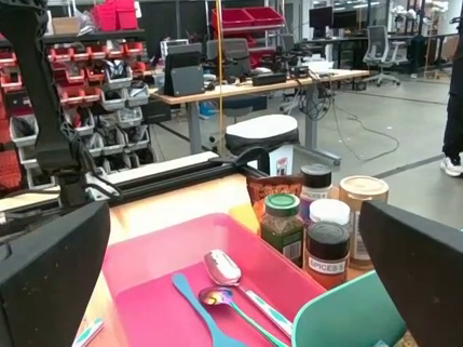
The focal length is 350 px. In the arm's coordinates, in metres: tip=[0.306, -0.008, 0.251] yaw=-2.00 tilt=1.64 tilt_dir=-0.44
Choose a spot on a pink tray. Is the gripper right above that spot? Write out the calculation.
Pink tray: pixel (166, 261)
Where the gripper would land: below the image
Gap right in the image ≈ -0.085 m
Gap up in the image ≈ 0.325 m
Image right, in the arm's axes = (cos(yaw), sin(yaw)) = (cos(-2.00), sin(-2.00)) = (-0.416, -0.909)
Image up, in the arm's axes = (-sin(yaw), cos(yaw)) = (0.909, -0.416)
Move = gap right × image right + gap up × image up = -0.085 × (-0.416, -0.909) + 0.325 × (0.909, -0.416) = (0.331, -0.058) m
Target = tip + move = (0.306, -0.008) + (0.331, -0.058) = (0.637, -0.066) m
Distance to move = √(0.331² + (-0.058)²) = 0.336 m
Lined up (within 0.02 m)? 0.336 ≥ 0.02, so no
